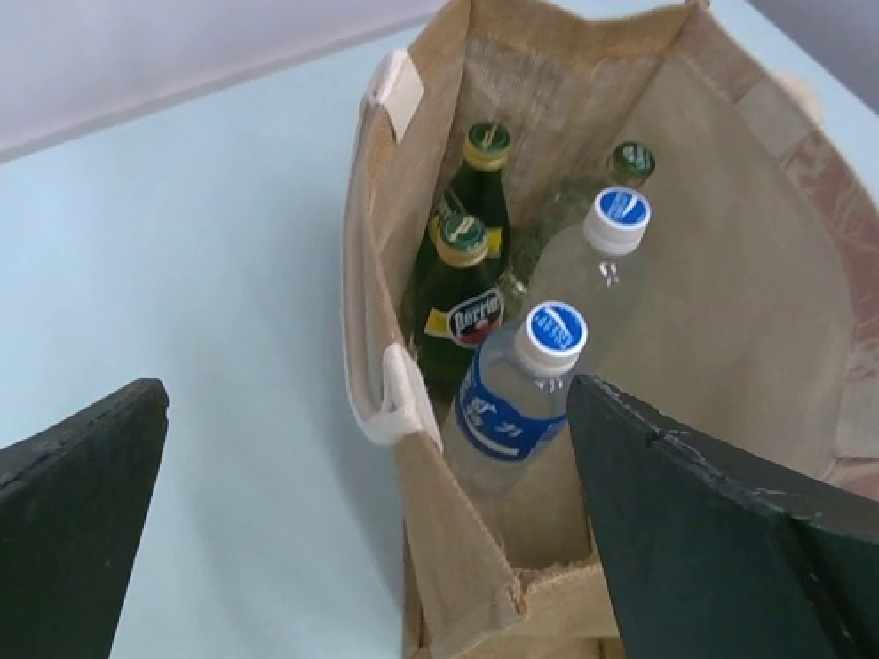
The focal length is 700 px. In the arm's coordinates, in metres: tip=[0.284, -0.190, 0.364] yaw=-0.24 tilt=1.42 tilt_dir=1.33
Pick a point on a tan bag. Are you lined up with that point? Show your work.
Tan bag: pixel (771, 338)
Where the gripper would land, going straight down: (352, 615)
Offset right in the picture ~ 0.225 m
Offset up in the picture ~ 0.118 m
Picture right, in the arm's axes = (cos(yaw), sin(yaw)) = (cos(-0.24), sin(-0.24)) = (0.971, -0.238)
Picture up, in the arm's axes = (-sin(yaw), cos(yaw)) = (0.238, 0.971)
Move = offset right * picture right + offset up * picture up = 0.225 * (0.971, -0.238) + 0.118 * (0.238, 0.971) = (0.247, 0.061) m
New position = tip + move = (0.284, -0.190) + (0.247, 0.061) = (0.531, -0.129) m
Length of the move = sqrt(0.247**2 + 0.061**2) = 0.254 m
Lined up (within 0.02 m)? 0.254 >= 0.02, so no
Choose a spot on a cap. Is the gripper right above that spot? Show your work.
Cap: pixel (618, 219)
Where the gripper would land, going straight down: (352, 615)
Offset right in the picture ~ 0.135 m
Offset up in the picture ~ 0.164 m
Picture right, in the arm's axes = (cos(yaw), sin(yaw)) = (cos(-0.24), sin(-0.24)) = (0.971, -0.238)
Picture up, in the arm's axes = (-sin(yaw), cos(yaw)) = (0.238, 0.971)
Move = offset right * picture right + offset up * picture up = 0.135 * (0.971, -0.238) + 0.164 * (0.238, 0.971) = (0.170, 0.127) m
New position = tip + move = (0.284, -0.190) + (0.170, 0.127) = (0.454, -0.063) m
Length of the move = sqrt(0.170**2 + 0.127**2) = 0.212 m
Lined up (within 0.02 m)? 0.212 >= 0.02, so no
